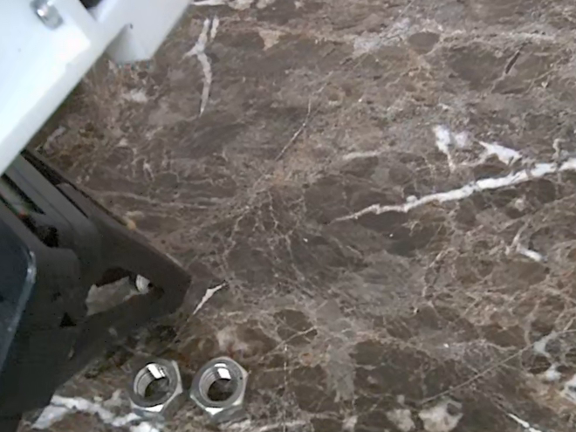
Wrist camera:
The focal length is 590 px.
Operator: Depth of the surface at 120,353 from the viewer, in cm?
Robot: ~24.7 cm
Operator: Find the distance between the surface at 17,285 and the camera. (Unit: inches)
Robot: ~5.6 in
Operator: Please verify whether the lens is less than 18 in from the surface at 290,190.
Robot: Yes
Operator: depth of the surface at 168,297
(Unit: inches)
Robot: ~9.2 in
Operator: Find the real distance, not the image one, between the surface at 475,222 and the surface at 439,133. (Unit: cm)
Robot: ~5.3 cm
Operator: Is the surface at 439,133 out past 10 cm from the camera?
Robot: Yes
